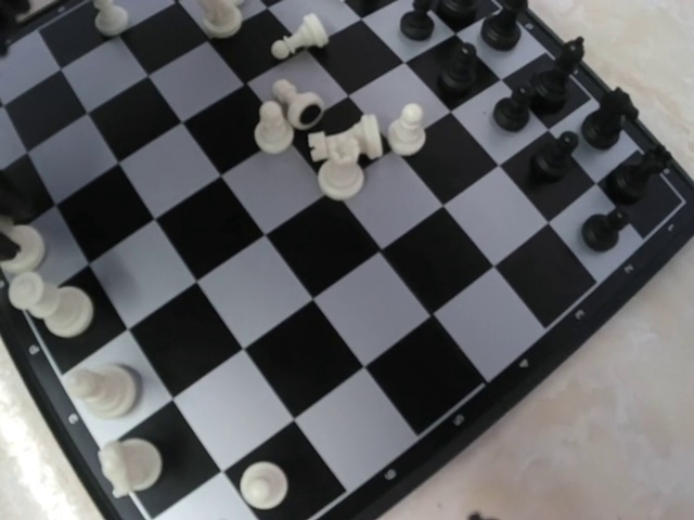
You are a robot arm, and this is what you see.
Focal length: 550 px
Let's figure out how wide the white pawn at pixel (406, 132) is. Use meters.
0.014 metres.
How much is the distance from the board at pixel (341, 343) to the white pawn at pixel (406, 132)? Use meters.
0.087 metres.
